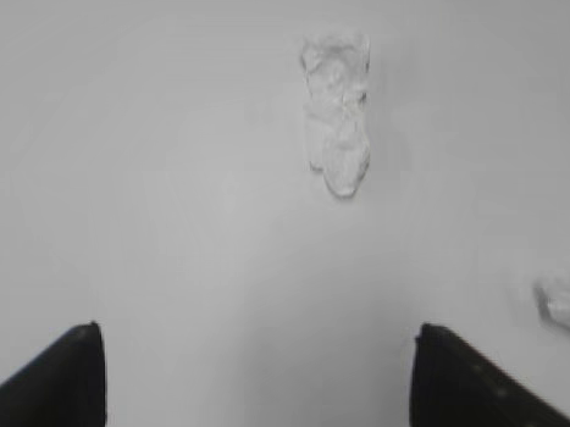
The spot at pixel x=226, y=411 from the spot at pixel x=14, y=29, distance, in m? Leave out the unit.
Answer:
0.281
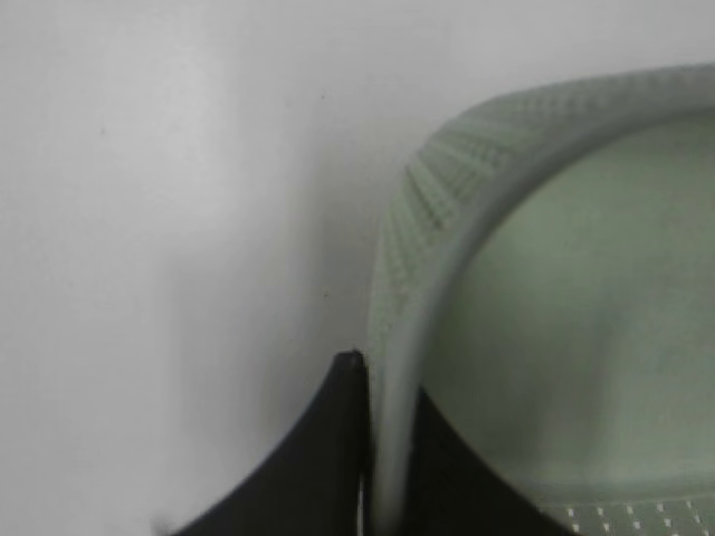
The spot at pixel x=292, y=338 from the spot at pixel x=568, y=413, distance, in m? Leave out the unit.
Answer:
0.102
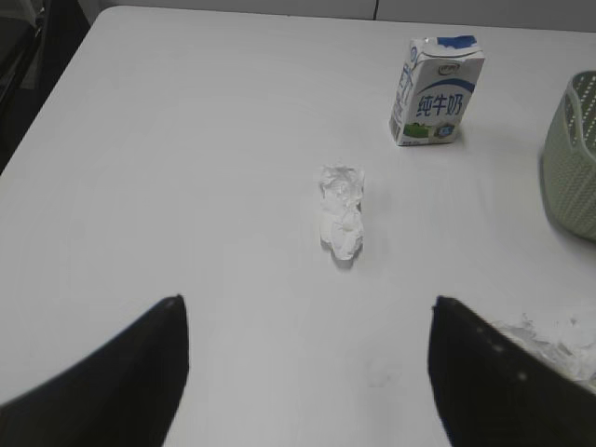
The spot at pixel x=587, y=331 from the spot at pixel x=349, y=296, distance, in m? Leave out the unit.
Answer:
0.185
